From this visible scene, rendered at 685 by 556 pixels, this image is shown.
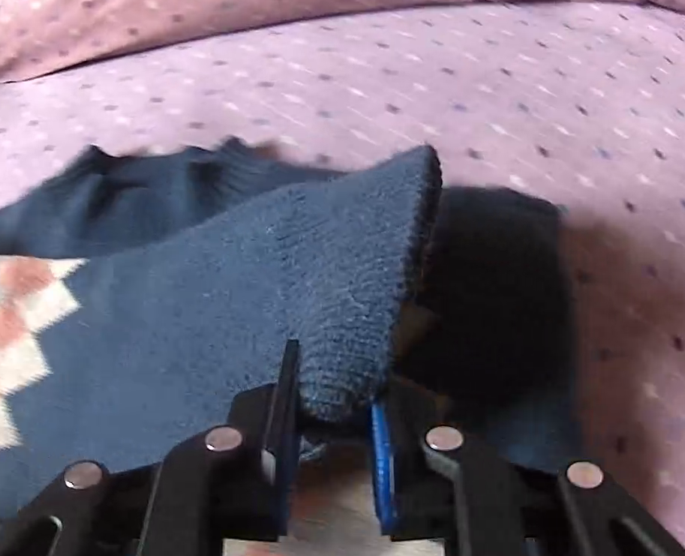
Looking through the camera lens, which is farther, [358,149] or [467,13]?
[467,13]

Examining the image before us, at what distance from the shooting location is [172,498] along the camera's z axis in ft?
0.208

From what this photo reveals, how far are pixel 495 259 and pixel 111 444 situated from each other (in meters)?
0.196

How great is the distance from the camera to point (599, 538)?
54mm

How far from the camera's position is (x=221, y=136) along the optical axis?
0.337 metres

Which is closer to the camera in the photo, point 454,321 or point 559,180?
point 454,321

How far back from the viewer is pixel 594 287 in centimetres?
24.3

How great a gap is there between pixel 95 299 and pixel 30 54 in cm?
42.2

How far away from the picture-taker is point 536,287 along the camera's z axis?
0.202 m

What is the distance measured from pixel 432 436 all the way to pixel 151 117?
1.237 ft

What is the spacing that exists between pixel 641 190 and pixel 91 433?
365 millimetres

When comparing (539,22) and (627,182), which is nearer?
(627,182)

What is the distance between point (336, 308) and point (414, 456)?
0.049m

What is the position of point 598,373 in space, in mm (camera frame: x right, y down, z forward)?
(136, 53, 217)

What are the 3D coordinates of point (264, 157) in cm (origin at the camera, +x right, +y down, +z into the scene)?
(-5.6, -8.5, 32.0)

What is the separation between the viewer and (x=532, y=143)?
1.003 ft

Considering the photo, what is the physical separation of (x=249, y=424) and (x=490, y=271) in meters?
0.149

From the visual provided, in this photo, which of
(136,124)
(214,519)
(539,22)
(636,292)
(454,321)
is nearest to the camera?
(214,519)

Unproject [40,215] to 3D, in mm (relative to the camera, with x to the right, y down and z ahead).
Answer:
(-226, -42, 293)

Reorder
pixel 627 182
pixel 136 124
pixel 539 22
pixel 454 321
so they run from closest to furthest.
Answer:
pixel 454 321
pixel 627 182
pixel 136 124
pixel 539 22

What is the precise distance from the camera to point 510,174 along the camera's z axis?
29.2 cm

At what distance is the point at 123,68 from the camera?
42.2 cm

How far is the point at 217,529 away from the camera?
64mm
